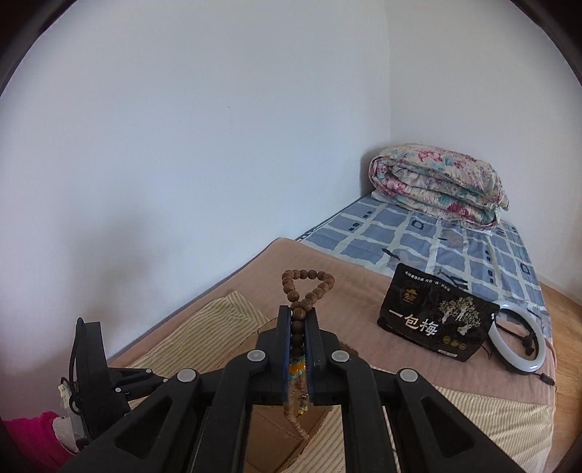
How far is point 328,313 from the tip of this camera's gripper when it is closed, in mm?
378

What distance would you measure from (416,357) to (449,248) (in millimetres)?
551

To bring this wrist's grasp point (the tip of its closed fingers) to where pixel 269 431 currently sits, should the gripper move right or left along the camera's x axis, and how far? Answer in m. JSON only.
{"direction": "left", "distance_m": 0.036}

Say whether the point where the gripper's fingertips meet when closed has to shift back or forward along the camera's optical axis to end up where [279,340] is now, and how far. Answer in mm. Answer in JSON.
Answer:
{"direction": "back", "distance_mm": 40}

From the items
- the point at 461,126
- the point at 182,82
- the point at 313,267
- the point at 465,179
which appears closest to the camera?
the point at 182,82

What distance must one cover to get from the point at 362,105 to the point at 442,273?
830mm

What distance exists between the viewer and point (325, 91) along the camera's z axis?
25.10 inches

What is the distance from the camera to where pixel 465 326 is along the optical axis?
0.32m

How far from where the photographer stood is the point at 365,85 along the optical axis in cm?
83.3

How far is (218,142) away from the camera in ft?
1.43

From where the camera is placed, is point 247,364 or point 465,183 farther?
point 465,183

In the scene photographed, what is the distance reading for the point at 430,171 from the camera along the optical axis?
0.84m

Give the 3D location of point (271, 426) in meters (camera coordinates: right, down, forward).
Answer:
(-0.033, 0.271, 0.273)

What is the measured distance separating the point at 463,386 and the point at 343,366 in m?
0.44

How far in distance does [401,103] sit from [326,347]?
1620 millimetres

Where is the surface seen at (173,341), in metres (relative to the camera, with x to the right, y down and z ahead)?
(-0.257, 0.192, 0.410)

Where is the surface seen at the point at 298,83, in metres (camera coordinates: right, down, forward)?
(0.020, -0.516, 0.536)

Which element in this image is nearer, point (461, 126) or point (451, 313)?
point (451, 313)

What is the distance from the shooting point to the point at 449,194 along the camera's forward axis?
0.85 meters

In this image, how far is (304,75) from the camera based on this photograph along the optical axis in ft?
1.76

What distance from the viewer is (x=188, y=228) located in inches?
18.23

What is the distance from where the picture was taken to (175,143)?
36.2cm

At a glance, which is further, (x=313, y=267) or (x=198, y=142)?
(x=313, y=267)

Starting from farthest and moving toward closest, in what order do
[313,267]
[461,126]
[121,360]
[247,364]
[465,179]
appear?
[461,126], [465,179], [313,267], [121,360], [247,364]

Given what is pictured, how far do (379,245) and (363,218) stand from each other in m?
0.24

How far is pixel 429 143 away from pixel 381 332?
1337 millimetres

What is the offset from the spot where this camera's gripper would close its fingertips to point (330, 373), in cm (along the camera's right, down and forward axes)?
(1.2, 0.6, -5.8)
